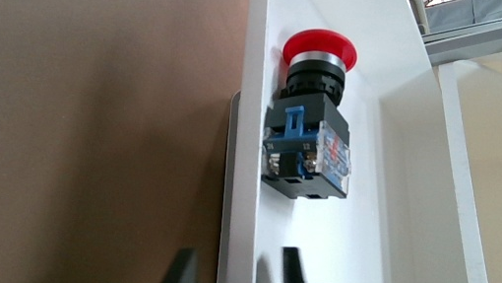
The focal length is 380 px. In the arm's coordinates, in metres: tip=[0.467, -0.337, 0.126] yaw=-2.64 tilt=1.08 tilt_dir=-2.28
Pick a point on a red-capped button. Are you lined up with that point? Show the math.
Red-capped button: at (318, 38)
Where the gripper would land if lowered vertically: (239, 269)
Error right in the image ≈ 0.023 m
Error up in the image ≈ 0.108 m
Image right, in the arm's axes = (cos(yaw), sin(yaw)) = (cos(-2.64), sin(-2.64)) = (-0.877, -0.481)
Image up, in the arm's axes = (-sin(yaw), cos(yaw)) = (0.481, -0.877)
Move = error right · image right + error up · image up = 0.023 · (-0.877, -0.481) + 0.108 · (0.481, -0.877) = (0.032, -0.106) m
New position = tip + move = (0.467, -0.337) + (0.032, -0.106) = (0.499, -0.443) m
Length of the move = √(0.032² + (-0.106)²) = 0.111 m
Lined up (within 0.02 m)? 0.111 ≥ 0.02, so no
